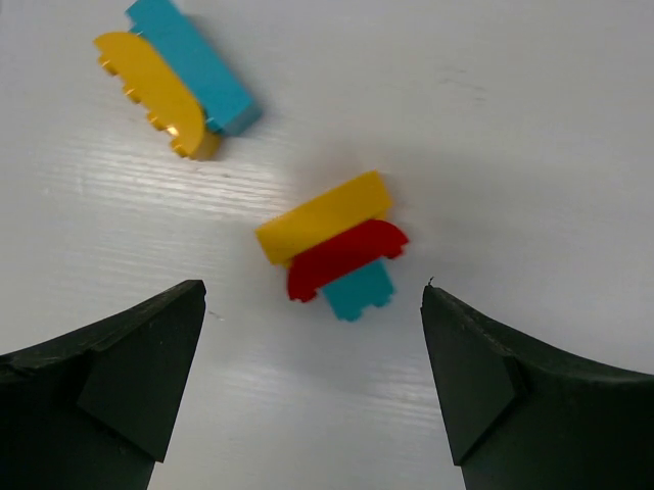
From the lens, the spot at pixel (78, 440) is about 76mm away.
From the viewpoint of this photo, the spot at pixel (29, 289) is 216mm away.
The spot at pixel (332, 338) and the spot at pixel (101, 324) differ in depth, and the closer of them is the spot at pixel (101, 324).
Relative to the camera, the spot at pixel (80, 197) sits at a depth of 211mm.
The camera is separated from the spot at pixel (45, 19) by 200mm.
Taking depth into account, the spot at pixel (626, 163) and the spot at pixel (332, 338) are 191mm apart.
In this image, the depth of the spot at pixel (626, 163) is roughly 221mm.
